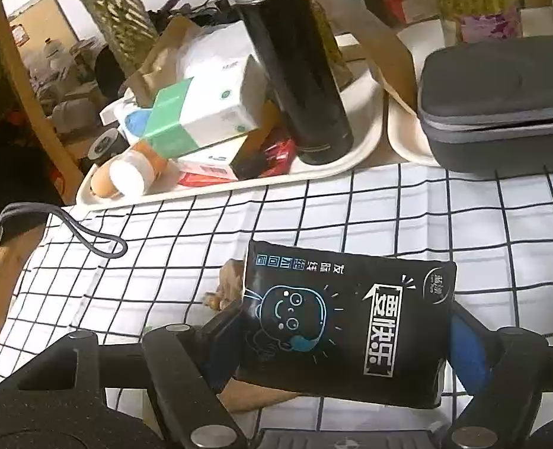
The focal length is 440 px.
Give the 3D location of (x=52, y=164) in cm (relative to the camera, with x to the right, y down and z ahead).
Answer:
(-46.8, -11.5, 83.4)

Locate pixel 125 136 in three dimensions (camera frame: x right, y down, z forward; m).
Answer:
(-0.219, -0.122, 0.604)

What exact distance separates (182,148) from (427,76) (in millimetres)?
279

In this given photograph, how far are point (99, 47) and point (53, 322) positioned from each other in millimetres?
867

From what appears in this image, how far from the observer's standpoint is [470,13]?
43.3cm

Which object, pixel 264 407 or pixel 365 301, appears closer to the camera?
pixel 365 301

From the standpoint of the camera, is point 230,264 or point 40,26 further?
point 40,26

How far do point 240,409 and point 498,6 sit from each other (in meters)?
0.486

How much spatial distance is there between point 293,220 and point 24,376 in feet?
1.179

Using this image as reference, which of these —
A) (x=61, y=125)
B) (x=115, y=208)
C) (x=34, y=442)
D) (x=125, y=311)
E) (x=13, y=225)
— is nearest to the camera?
(x=34, y=442)

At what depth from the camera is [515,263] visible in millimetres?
300

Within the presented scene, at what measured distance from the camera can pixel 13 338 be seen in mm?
476

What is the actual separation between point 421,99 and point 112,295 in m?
0.366

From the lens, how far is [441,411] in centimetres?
25.5

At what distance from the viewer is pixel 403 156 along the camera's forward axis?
1.337ft

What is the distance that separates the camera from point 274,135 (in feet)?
1.612

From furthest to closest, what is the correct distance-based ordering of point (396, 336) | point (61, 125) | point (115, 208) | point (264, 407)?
point (61, 125) > point (115, 208) > point (264, 407) > point (396, 336)

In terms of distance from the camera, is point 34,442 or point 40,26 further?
point 40,26

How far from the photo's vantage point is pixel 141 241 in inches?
19.34

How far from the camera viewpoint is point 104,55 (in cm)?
93.6

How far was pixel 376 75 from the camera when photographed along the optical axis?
0.445 m

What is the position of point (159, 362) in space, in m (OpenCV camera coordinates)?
(-0.024, 0.027, 0.084)

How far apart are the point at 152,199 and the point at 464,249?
35.9 centimetres
